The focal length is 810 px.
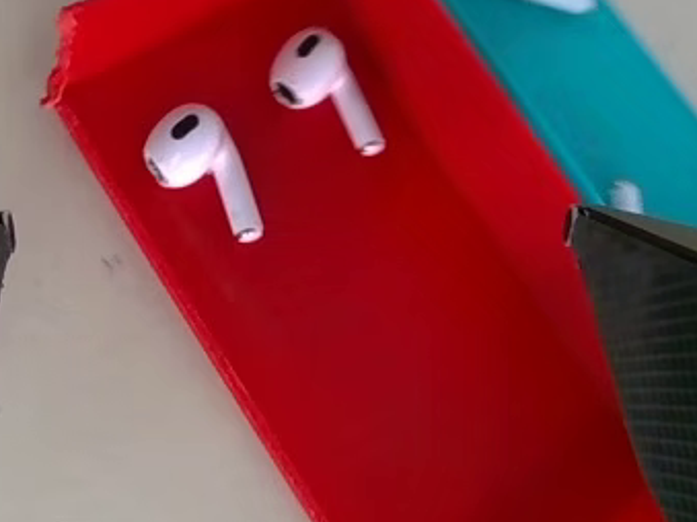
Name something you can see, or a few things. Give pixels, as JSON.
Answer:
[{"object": "red tray", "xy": [430, 459]}]

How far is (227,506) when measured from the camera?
0.172m

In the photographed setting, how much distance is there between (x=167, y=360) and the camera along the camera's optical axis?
174 mm

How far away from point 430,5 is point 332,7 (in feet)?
0.102

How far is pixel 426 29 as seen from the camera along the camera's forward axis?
18.2cm

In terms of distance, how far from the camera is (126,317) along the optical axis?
0.173 m

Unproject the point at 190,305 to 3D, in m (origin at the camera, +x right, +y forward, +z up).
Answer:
(-0.034, 0.176, -0.009)

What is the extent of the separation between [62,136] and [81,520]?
0.081 m

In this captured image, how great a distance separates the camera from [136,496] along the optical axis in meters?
0.165

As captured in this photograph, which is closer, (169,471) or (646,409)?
(646,409)

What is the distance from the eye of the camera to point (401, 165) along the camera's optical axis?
0.201 metres

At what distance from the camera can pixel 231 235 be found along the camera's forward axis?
183 mm

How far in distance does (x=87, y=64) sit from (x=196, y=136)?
0.028 meters

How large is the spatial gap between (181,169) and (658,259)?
108 mm

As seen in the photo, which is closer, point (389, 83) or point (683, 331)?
point (683, 331)

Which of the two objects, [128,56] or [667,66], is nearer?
[128,56]

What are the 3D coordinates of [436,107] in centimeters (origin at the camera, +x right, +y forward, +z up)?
(2.1, 19.4, 3.7)

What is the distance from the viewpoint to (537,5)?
0.743ft
